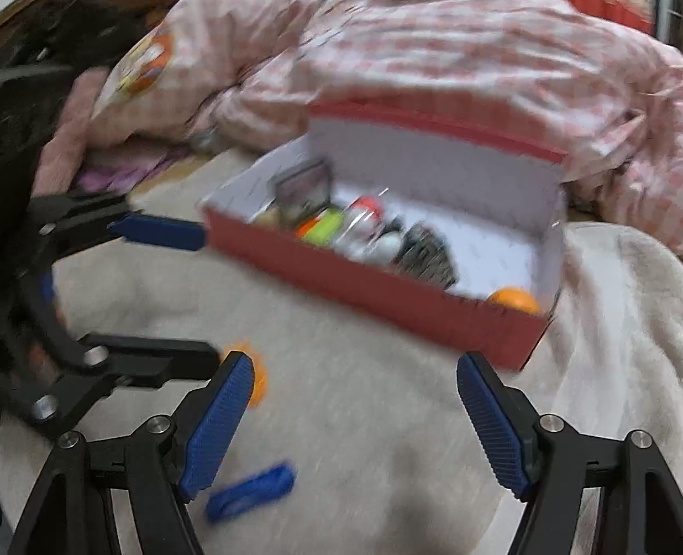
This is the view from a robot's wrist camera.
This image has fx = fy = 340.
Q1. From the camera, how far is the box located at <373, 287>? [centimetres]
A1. About 21.2cm.

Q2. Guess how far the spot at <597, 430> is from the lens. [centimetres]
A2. About 13.6cm.

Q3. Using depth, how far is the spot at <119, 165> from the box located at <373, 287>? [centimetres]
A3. About 54.3cm.

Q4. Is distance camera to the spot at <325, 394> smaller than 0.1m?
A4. No.

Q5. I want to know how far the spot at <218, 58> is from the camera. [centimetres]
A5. About 43.9cm.

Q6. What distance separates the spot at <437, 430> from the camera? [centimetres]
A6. About 15.4cm.

